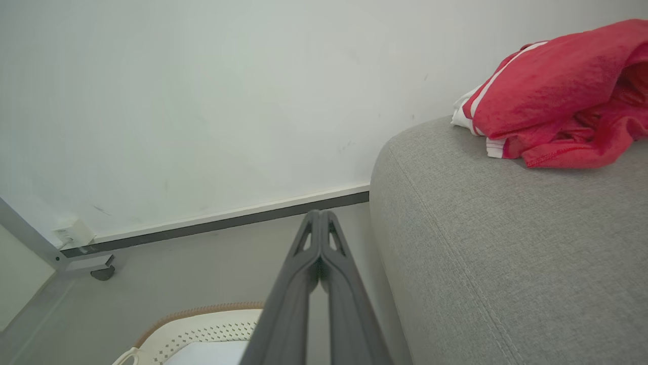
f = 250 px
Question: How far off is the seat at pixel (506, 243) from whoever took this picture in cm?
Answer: ~21.3cm

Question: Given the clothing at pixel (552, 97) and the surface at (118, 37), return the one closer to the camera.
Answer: the clothing at pixel (552, 97)

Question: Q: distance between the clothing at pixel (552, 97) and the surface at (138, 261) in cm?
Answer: ~108.6cm

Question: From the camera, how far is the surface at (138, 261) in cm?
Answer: ~83.2cm

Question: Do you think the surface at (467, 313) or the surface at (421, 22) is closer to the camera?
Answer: the surface at (467, 313)

